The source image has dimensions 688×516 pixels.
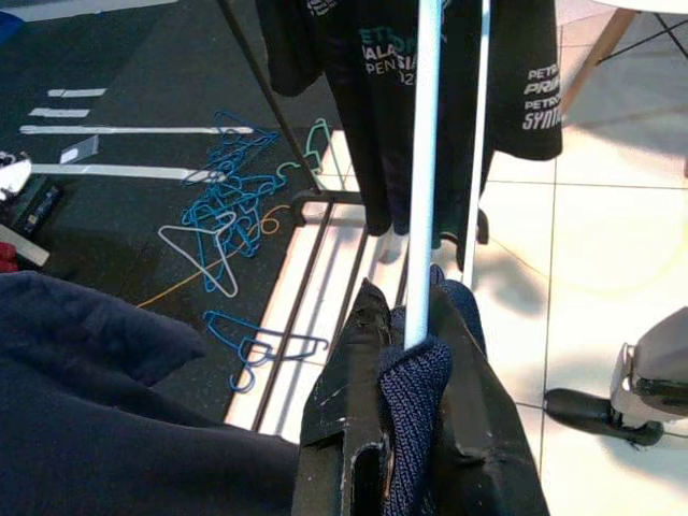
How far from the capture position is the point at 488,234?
1.000 metres

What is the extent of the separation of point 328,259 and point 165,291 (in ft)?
1.390

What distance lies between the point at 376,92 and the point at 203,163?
841 millimetres

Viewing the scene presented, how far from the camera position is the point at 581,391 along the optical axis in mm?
801

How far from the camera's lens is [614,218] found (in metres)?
0.987

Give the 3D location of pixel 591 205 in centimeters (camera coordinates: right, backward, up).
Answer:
(58.3, -101.7, 12.2)

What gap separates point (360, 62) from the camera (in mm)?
594

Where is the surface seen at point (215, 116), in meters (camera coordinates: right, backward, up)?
(-0.430, -1.422, 0.464)

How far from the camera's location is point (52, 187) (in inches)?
52.88

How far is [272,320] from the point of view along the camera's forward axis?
1.003 metres

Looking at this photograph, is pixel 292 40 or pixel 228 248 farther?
pixel 228 248

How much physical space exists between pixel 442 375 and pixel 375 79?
60.1 cm

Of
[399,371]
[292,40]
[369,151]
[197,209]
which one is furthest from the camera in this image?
[197,209]

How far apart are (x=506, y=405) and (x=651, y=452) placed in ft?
2.930

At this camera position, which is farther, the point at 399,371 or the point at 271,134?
the point at 271,134

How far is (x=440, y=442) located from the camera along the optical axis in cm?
6.2

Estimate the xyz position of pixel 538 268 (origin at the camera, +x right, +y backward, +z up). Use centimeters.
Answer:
(43.1, -96.5, -2.4)

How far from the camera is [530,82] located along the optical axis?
1.615ft

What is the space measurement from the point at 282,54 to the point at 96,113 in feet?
4.277

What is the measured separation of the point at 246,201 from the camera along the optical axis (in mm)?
1189

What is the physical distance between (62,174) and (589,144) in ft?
5.243

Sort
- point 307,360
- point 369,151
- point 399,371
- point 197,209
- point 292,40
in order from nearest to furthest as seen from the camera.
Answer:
point 399,371
point 292,40
point 369,151
point 307,360
point 197,209
